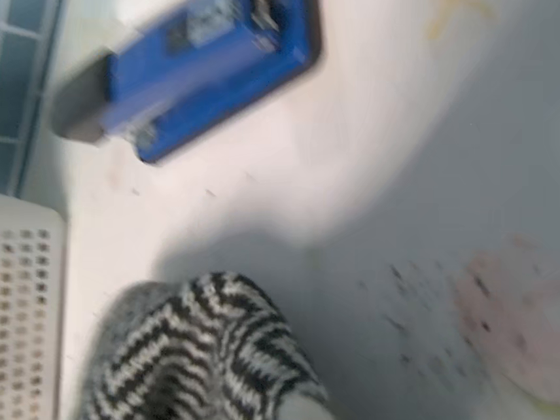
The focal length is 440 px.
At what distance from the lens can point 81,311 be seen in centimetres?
35.5

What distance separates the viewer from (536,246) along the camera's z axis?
11.1 centimetres

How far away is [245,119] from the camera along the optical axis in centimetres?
19.9

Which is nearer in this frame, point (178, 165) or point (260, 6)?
point (260, 6)

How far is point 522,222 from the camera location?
0.372 feet

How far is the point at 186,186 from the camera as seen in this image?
0.236m

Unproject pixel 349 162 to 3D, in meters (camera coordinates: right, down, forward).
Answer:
(0.024, -0.016, 0.154)

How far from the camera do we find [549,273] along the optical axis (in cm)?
10.9

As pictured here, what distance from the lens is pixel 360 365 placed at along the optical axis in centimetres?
15.0

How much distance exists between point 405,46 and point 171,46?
0.087 m

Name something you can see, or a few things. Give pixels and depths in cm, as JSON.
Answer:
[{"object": "blue stapler", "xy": [206, 72], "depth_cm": 17.3}]

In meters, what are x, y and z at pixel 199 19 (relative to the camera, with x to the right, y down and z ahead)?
(-0.029, -0.065, 0.157)

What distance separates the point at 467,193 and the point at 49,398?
0.394m

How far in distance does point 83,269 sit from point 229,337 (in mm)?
251

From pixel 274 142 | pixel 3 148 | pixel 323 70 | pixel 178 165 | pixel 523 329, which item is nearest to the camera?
pixel 523 329

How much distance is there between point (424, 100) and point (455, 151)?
18mm

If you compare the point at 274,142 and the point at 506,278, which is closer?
the point at 506,278

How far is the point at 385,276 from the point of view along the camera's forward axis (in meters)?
0.144
